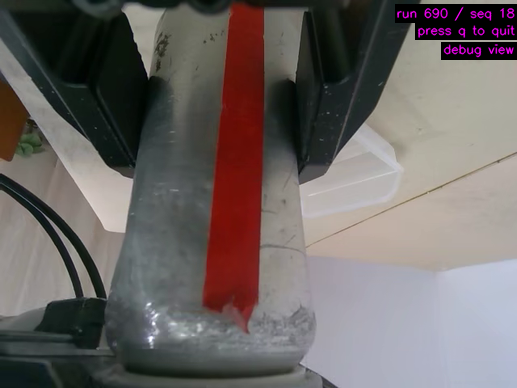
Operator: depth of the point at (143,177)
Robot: Depth: 2.7 inches.
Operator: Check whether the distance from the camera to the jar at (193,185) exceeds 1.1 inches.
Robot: yes
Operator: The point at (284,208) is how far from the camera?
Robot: It's about 2.6 inches away.
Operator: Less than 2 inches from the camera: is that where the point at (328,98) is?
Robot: no
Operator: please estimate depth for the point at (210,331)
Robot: About 2.2 inches from the camera.
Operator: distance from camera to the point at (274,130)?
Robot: Looks like 2.9 inches.
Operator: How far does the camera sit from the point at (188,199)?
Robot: I'd estimate 2.4 inches.
